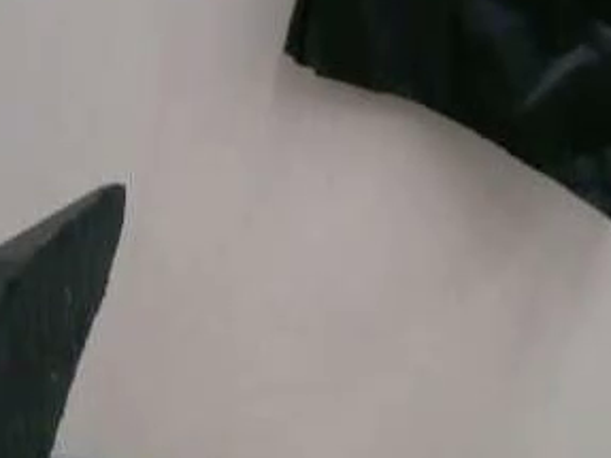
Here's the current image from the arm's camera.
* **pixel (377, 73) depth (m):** 0.487
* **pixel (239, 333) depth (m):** 0.602
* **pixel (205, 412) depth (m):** 0.637
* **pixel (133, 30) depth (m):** 0.482
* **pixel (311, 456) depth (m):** 0.676
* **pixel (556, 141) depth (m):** 0.488
